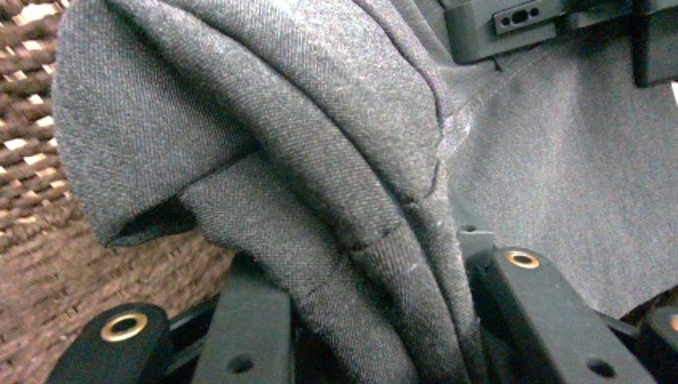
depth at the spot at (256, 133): 6.0 centimeters
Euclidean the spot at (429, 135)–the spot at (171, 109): 5.0 centimeters
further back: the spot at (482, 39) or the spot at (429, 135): The spot at (482, 39)
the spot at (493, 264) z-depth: 7.2 centimeters
